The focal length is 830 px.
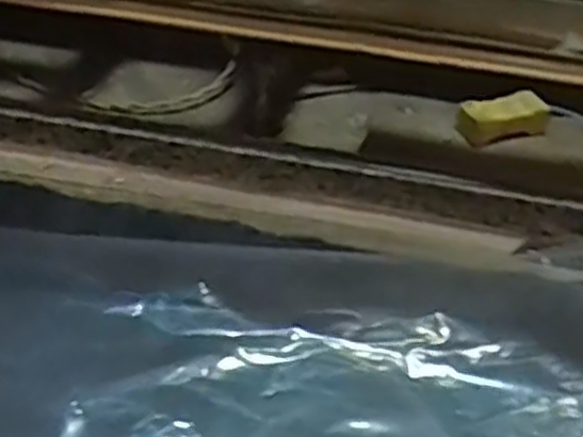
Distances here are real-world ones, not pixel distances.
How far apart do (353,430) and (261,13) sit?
201 mm

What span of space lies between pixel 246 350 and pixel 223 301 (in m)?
0.030

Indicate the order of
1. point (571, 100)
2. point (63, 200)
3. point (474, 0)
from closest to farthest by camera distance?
point (474, 0) < point (63, 200) < point (571, 100)

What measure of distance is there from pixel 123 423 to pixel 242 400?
0.052m

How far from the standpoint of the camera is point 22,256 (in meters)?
0.405

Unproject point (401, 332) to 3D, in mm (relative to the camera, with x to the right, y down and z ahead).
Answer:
(52, 54, 394)

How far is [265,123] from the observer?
0.497 m

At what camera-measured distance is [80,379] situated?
1.205 ft

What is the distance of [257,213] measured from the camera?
18.09 inches

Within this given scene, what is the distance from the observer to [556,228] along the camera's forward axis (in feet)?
1.445

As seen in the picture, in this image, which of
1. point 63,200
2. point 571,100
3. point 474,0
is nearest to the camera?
point 474,0

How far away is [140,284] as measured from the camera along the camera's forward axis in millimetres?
398

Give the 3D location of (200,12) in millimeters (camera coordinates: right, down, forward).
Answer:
(-45, -101, 406)

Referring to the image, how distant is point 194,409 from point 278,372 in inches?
1.65

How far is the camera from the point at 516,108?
48.3 cm

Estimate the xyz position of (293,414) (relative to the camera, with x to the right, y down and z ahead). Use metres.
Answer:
(0.001, 0.085, 0.357)

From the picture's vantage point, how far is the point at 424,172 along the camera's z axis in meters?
0.457

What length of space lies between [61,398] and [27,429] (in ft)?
0.062

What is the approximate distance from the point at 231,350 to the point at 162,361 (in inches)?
1.27

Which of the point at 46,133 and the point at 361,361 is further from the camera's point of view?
the point at 46,133

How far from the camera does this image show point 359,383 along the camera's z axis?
1.212ft

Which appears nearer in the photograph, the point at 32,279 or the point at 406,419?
the point at 406,419

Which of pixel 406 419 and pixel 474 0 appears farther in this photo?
pixel 474 0
